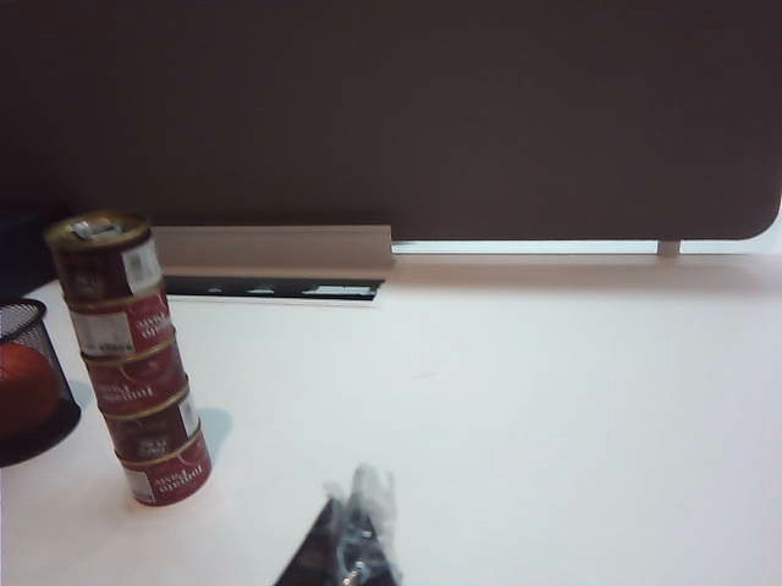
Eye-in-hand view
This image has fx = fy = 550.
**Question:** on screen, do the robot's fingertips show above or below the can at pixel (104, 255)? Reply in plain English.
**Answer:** The robot's fingertips appear below the can at pixel (104, 255) in the picture.

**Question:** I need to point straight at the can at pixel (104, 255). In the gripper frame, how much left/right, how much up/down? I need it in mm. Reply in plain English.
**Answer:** To center the can at pixel (104, 255) on the tool axis, the gripper moves 152 millimeters left and 58 millimeters down.

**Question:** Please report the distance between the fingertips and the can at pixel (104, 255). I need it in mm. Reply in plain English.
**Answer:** The can at pixel (104, 255) sits 257 millimeters from the gripper's fingertips.

